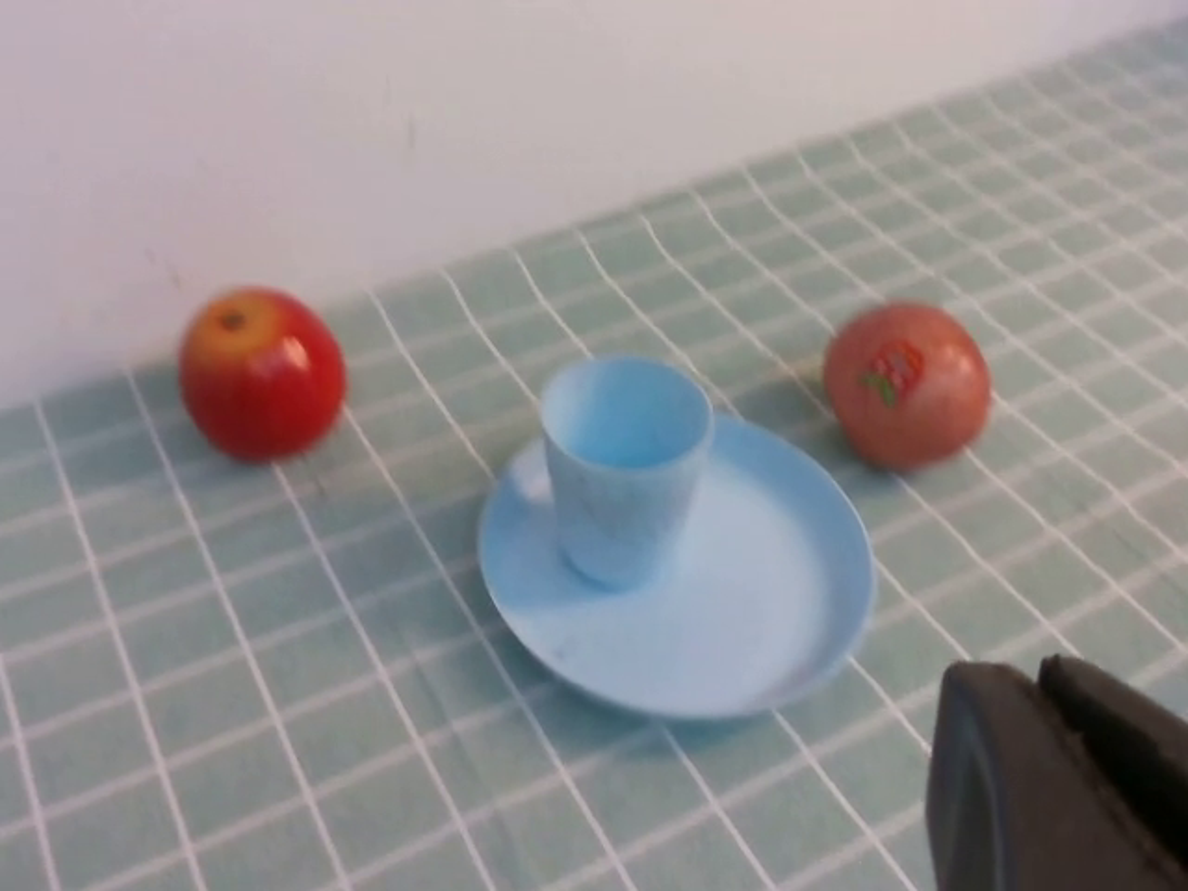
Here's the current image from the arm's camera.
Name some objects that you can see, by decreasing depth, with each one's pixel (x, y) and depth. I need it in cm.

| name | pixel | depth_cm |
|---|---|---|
| red apple | [906, 385] | 55.0 |
| red apple | [262, 377] | 53.6 |
| light blue cup | [628, 440] | 53.2 |
| light blue plate | [769, 587] | 52.8 |

